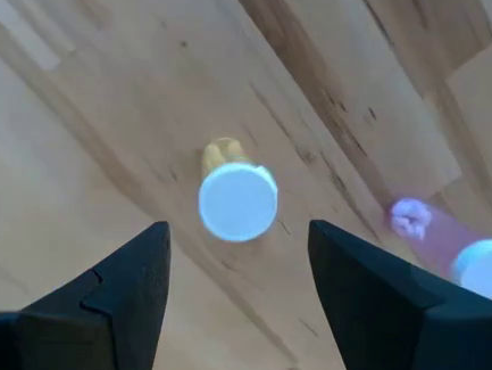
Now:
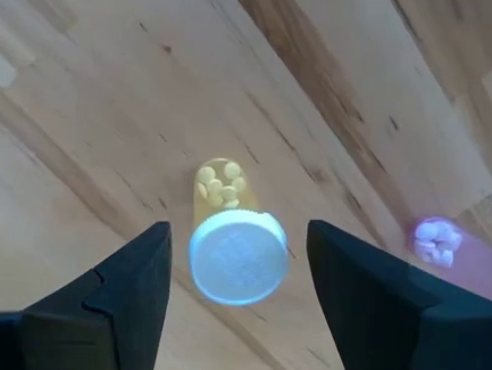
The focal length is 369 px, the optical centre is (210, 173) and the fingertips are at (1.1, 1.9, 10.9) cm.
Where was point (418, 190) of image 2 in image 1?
[395, 173]
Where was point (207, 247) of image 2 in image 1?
[214, 190]
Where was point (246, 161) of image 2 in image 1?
[246, 142]
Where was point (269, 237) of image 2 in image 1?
[265, 184]
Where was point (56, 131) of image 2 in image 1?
[88, 111]
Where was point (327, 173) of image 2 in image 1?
[316, 156]
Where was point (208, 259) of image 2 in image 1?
[212, 200]
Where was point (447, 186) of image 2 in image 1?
[419, 170]
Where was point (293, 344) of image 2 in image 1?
[286, 316]
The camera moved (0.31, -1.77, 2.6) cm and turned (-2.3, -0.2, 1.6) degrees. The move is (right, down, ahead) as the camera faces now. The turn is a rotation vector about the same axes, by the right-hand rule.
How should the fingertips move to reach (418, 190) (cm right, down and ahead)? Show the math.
In image 1: (395, 173)
Lens distortion: small
With the camera's turn undone = (395, 173) rotated by (2.3, 0.2, -1.6) degrees = (397, 153)
Shift in y = 153 - 190 = -37 px
Pixels from centre = 153 - 173 = -20 px
Depth = (focal length × move down - pixels from centre × move ahead) / shift = (369 × (-1.77) - (-20) × 2.6) / (-37) = (-653.13 - (-52)) / (-37) = -601.13 / (-37) = 16.2 cm
Right of the camera = (x - centre x) × depth / focal length = (418 - 210) × 16.2 / 369 = 9.1 cm
Down from the camera = (y - centre y) × depth / focal length = (190 - 173) × 16.2 / 369 = 0.7 cm
Offset = (right, down, depth) - fingertips = (9.1, 0.7, 16.2) - (1.1, 1.9, 10.9) = (8.0, -1.2, 5.3) cm
Would closing now pinch that exact spot? no
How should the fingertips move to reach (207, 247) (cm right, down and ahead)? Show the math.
In image 1: (214, 190)
Lens distortion: small
With the camera's turn undone = (214, 190) rotated by (2.3, 0.2, -1.6) degrees = (216, 175)
Shift in y = 175 - 247 = -72 px
Pixels from centre = 175 - 173 = 2 px
Depth = (focal length × move down - pixels from centre × move ahead) / shift = (369 × (-1.77) - 2 × 2.6) / (-72) = (-653.13 - 5.2) / (-72) = -658.33 / (-72) = 9.1 cm
Right of the camera = (x - centre x) × depth / focal length = (207 - 210) × 9.1 / 369 = -0.1 cm
Down from the camera = (y - centre y) × depth / focal length = (247 - 173) × 9.1 / 369 = 1.8 cm
Offset = (right, down, depth) - fingertips = (-0.1, 1.8, 9.1) - (1.1, 1.9, 10.9) = (-1.2, -0.1, -1.8) cm
Would closing now pinch that exact spot? yes
